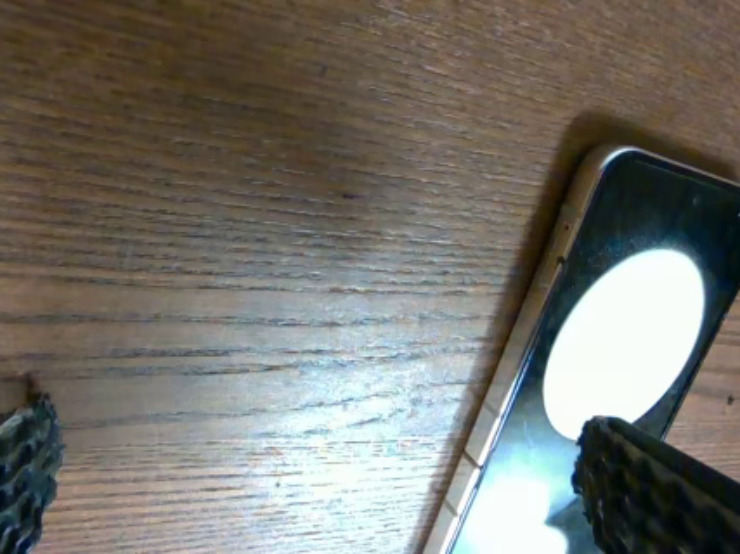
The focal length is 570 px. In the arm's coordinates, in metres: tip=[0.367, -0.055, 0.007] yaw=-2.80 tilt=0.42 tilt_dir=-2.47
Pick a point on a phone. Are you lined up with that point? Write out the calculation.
Phone: at (661, 227)
Going straight down, the gripper lands at: (282, 379)
Offset right in the picture: about 0.093 m
Offset up in the picture: about 0.024 m
Picture right, in the arm's axes = (cos(yaw), sin(yaw)) = (cos(-2.80), sin(-2.80)) = (-0.942, -0.335)
Picture up, in the arm's axes = (-sin(yaw), cos(yaw)) = (0.335, -0.942)
Move = offset right * picture right + offset up * picture up = 0.093 * (-0.942, -0.335) + 0.024 * (0.335, -0.942) = (-0.080, -0.054) m
New position = tip + move = (0.367, -0.055) + (-0.080, -0.054) = (0.287, -0.109) m
Distance to move = sqrt((-0.080)^2 + (-0.054)^2) = 0.097 m
Lined up (within 0.02 m)? 0.097 >= 0.02, so no
